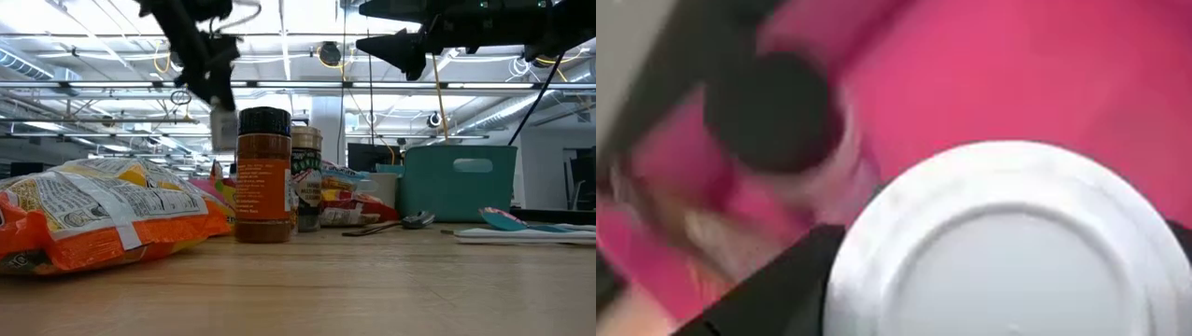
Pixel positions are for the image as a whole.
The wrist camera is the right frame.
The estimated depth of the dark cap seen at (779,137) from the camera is 9.1 in.
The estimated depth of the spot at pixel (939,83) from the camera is 13.8 in.
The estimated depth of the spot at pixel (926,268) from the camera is 3.2 in.
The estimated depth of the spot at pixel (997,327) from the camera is 3.1 in.
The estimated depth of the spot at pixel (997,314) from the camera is 3.1 in.
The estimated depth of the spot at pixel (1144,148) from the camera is 12.8 in.
